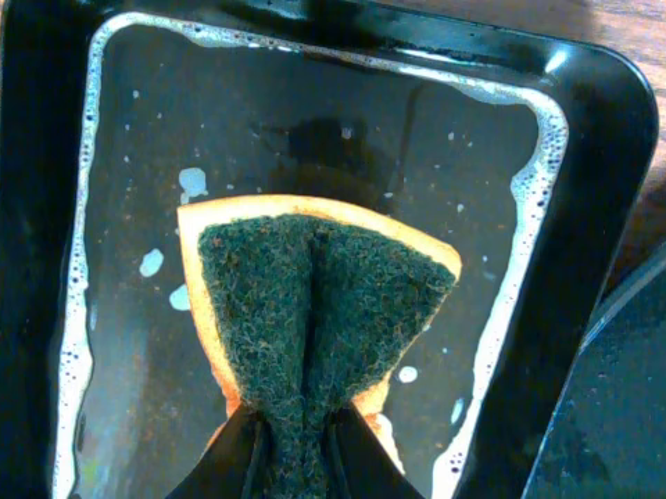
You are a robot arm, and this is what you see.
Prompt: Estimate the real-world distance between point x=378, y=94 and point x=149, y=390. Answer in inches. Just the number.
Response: 5.9

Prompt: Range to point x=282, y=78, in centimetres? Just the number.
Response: 15.8

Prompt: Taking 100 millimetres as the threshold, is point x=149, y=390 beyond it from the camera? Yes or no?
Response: Yes.

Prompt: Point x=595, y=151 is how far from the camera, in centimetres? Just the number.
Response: 15.1

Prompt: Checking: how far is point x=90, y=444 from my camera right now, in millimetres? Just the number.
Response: 190

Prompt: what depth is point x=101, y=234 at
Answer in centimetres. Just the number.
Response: 16.9

